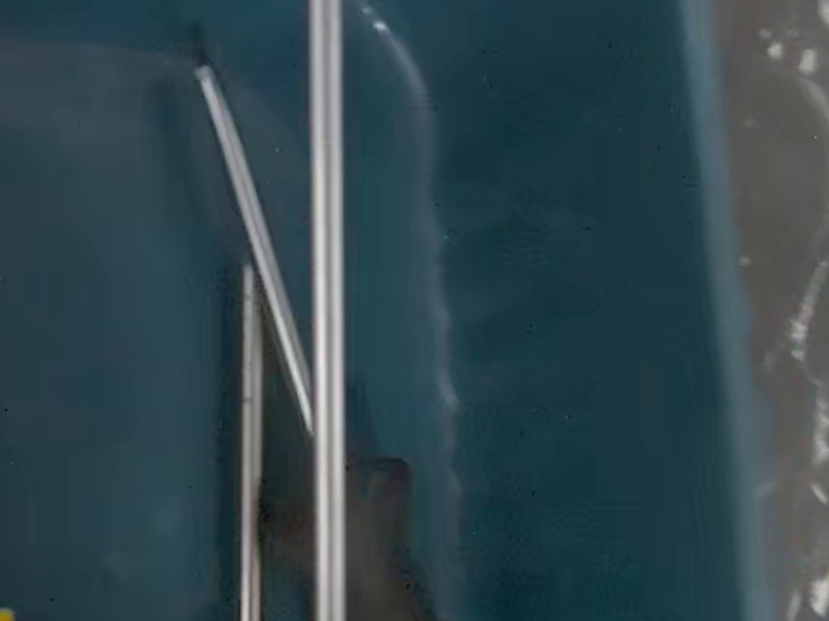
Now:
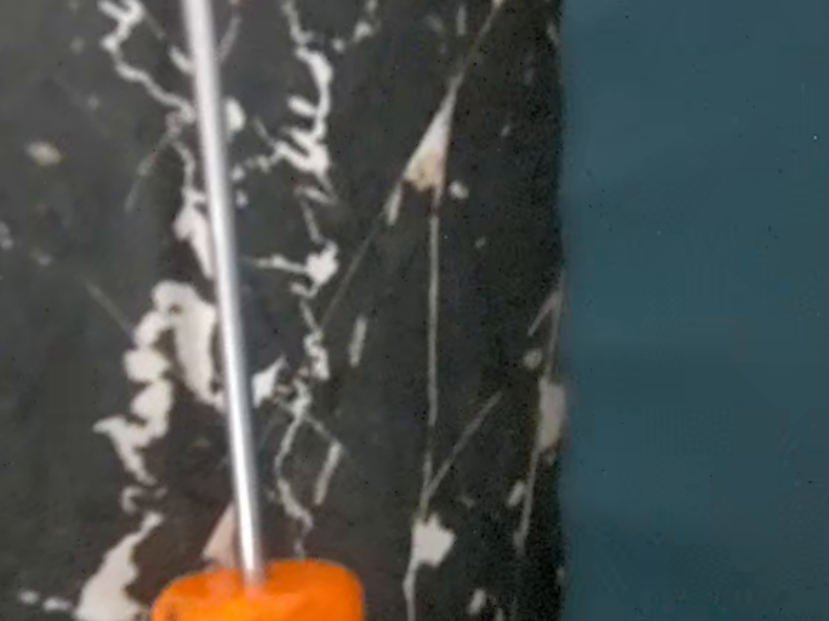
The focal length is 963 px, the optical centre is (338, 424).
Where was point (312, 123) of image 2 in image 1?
out of view
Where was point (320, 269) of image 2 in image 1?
out of view
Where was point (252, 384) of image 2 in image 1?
out of view
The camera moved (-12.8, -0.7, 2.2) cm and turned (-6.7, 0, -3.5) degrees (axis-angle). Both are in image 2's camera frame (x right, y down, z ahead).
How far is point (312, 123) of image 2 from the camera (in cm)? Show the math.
Match in image 1: out of view, so can't triangulate
Depth by eye ≈ 10.1 cm
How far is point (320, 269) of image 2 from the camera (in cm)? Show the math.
Match in image 1: out of view, so can't triangulate
Depth by eye ≈ 10.2 cm
